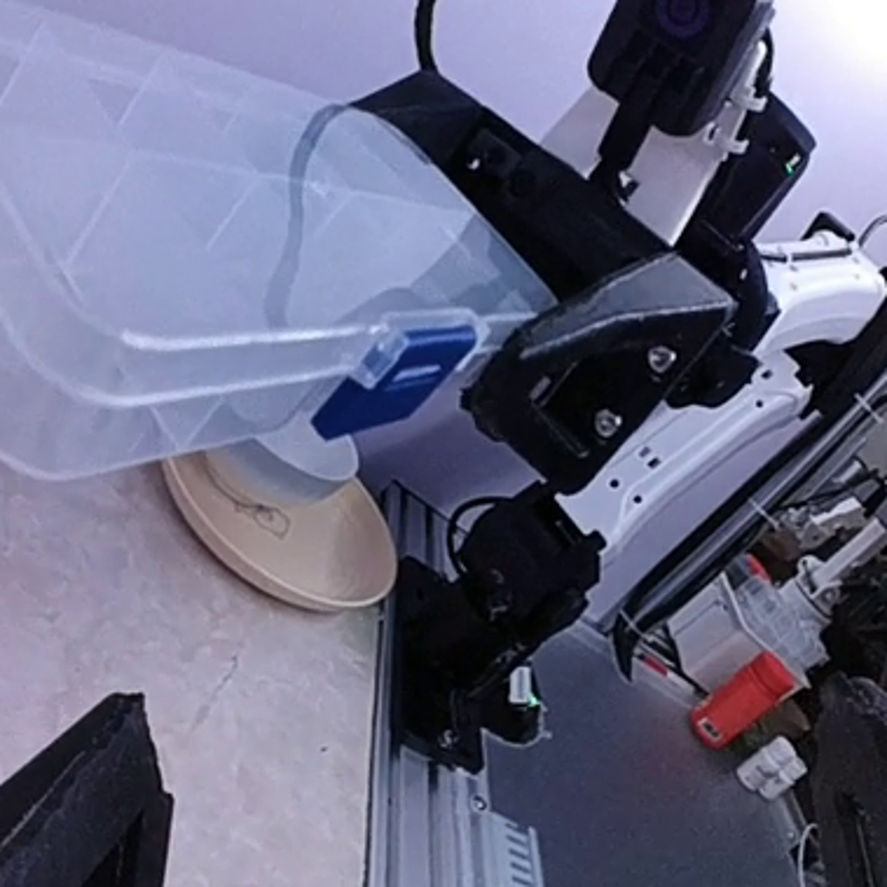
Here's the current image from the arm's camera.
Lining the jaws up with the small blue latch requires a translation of 7mm left and 33mm up.
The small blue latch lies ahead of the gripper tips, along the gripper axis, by 40mm.
